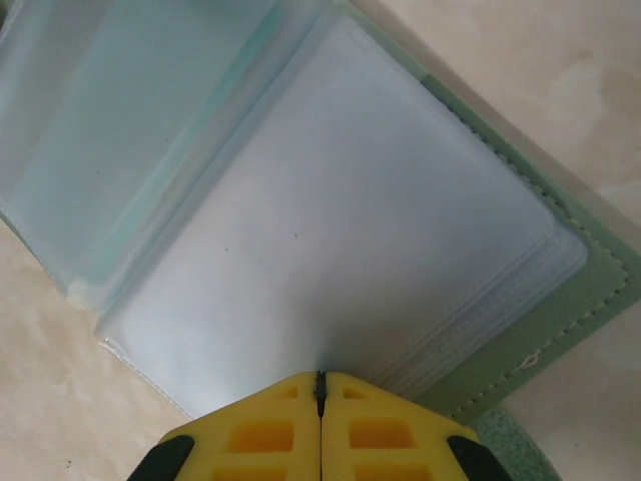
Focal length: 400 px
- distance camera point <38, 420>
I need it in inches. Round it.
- Approximately 5 in
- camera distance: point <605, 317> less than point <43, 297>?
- Yes
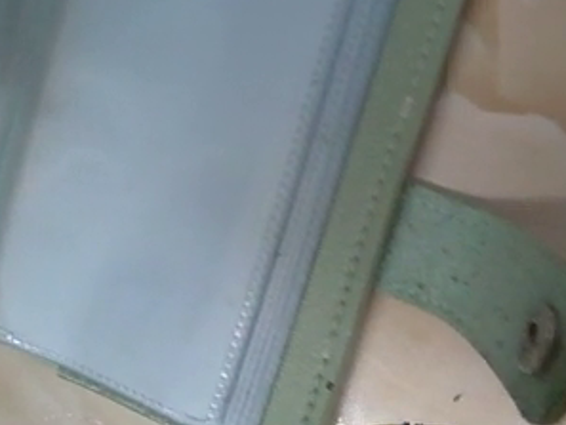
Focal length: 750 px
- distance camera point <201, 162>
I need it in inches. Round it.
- Approximately 6 in
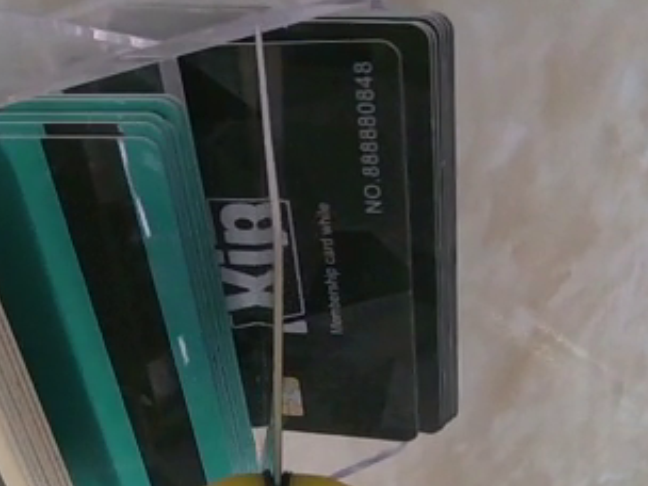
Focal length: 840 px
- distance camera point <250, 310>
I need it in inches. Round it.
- Approximately 6 in
